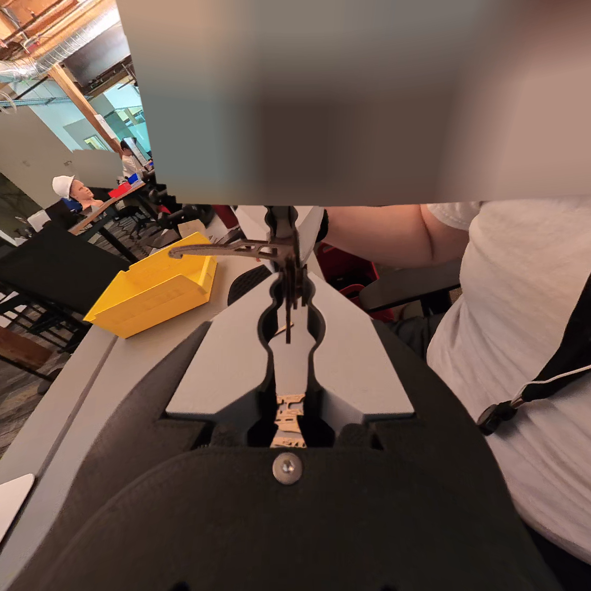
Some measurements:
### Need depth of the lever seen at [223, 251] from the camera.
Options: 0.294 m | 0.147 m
0.147 m

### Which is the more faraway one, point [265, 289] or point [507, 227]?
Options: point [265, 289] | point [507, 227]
point [507, 227]

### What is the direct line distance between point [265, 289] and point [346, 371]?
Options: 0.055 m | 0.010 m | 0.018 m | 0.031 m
0.055 m

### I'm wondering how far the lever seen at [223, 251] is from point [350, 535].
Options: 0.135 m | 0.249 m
0.135 m

